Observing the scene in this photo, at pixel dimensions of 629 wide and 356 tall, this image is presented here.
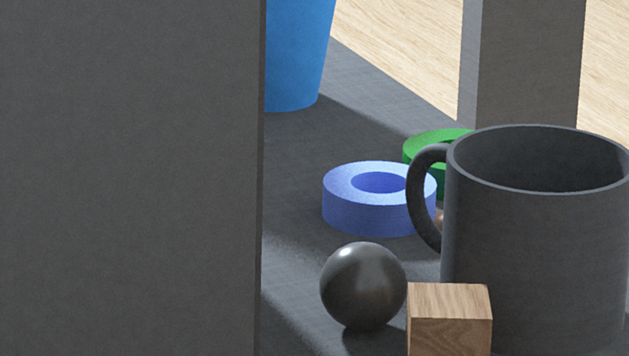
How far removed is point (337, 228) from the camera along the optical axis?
1163 millimetres

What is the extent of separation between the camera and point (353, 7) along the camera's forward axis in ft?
14.009

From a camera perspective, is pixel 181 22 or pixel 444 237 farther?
pixel 444 237

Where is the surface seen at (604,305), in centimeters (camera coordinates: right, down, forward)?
(13.9, 6.1, 103.1)

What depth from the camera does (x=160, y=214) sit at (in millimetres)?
872

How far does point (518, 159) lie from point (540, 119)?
2.119 meters

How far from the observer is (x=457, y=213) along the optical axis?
3.368ft

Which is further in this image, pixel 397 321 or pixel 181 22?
pixel 397 321

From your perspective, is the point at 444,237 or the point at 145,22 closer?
the point at 145,22

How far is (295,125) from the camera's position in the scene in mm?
1305

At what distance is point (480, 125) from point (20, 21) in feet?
7.672

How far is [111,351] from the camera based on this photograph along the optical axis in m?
0.893

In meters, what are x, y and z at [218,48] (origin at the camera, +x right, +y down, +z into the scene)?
(-0.038, -0.051, 0.848)

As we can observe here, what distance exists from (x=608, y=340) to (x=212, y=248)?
0.249 m

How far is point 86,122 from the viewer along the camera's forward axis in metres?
0.853

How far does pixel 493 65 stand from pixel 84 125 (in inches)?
90.35

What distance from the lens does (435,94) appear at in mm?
3819
